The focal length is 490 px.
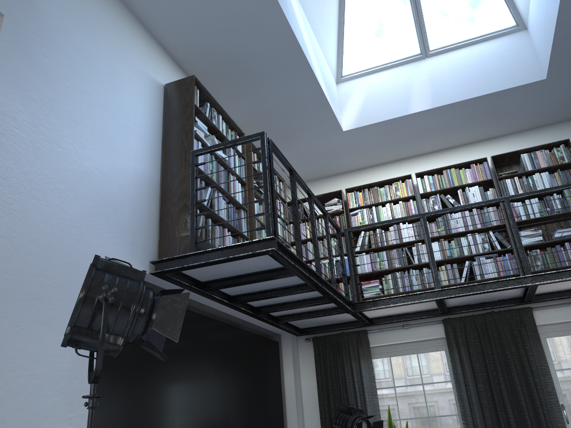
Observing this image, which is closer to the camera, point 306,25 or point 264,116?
point 306,25

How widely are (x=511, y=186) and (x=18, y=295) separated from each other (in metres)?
5.15

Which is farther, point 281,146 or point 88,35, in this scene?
point 281,146

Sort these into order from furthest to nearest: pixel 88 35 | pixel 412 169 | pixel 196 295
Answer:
pixel 412 169 → pixel 196 295 → pixel 88 35

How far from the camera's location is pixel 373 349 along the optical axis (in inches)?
233

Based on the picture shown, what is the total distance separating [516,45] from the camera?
5.51 m

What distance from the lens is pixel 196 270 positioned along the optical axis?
3719mm

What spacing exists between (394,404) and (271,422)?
4.81 feet

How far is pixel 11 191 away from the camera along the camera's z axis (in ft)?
8.17

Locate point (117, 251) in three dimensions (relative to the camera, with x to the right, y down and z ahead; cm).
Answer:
(-108, 37, 318)

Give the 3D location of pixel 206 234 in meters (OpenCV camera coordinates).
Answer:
(-0.62, 0.31, 3.84)

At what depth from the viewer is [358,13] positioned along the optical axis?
565 centimetres

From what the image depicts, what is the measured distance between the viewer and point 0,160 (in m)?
2.47

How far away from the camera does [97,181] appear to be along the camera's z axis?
314 centimetres

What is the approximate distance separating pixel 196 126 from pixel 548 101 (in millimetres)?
4077

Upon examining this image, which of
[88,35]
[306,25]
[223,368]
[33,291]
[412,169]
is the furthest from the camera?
[412,169]

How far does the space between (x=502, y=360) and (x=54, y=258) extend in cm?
458

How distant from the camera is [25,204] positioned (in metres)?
2.56

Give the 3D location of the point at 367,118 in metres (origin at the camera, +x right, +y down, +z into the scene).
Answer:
(0.96, -0.89, 5.82)

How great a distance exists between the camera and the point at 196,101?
13.9 feet

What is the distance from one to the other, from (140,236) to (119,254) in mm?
294

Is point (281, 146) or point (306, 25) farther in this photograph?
point (281, 146)

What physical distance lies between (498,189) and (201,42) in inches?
152
